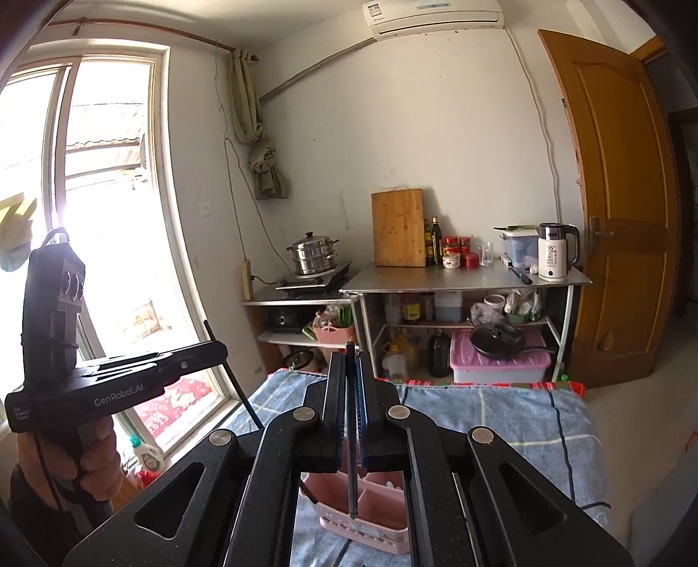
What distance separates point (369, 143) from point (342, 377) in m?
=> Roughly 1.62 m
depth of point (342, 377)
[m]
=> Roughly 0.10 m
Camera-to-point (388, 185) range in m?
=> Roughly 1.48 m
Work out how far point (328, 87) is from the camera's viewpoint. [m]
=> Roughly 1.36 m
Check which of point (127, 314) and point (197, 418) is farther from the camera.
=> Point (127, 314)
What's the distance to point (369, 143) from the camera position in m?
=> Roughly 1.43 m
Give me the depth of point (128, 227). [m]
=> Roughly 2.48 m
